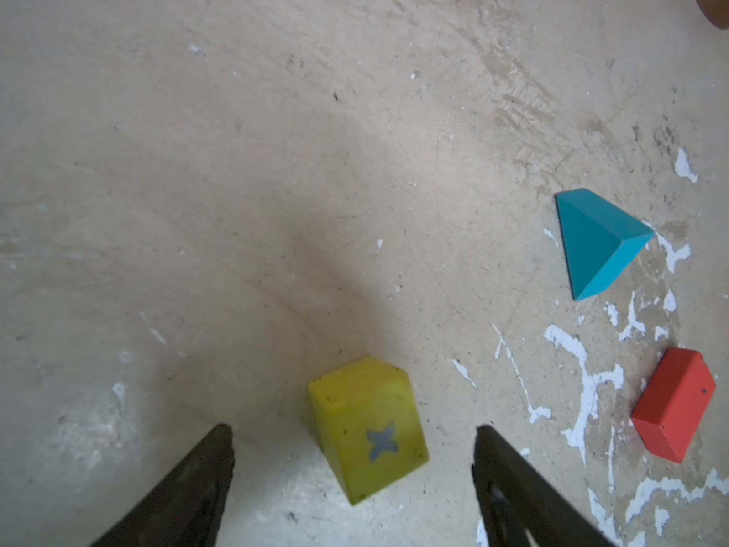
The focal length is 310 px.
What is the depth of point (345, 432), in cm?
9.3
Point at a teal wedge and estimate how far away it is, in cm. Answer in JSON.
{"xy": [600, 242], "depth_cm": 15.6}
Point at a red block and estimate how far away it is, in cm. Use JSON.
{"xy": [673, 410], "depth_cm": 17.7}
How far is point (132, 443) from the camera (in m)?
0.10
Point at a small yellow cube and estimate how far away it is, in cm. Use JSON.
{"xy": [367, 430], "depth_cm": 9.5}
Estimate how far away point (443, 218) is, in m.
0.14
